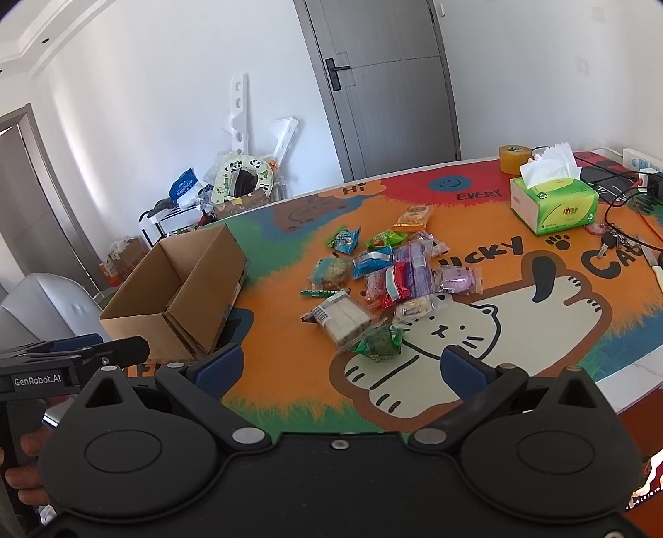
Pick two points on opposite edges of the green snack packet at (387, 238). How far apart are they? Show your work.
Actual size ≈ 6.0 cm
Edge pixels: (368, 241), (407, 236)
Size in pixels = √((407 - 368)² + (241 - 236)²) = 39 px
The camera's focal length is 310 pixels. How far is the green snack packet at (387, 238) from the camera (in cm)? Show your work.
Distance from the camera = focal length · actual size / size in pixels = 310 · 6.0 / 39 = 47.7 cm
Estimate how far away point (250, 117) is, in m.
1.824
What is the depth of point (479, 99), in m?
1.375
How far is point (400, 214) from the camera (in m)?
0.548
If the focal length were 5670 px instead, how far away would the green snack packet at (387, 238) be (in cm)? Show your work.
Distance from the camera = focal length · actual size / size in pixels = 5670 · 6.0 / 39 = 872.3 cm
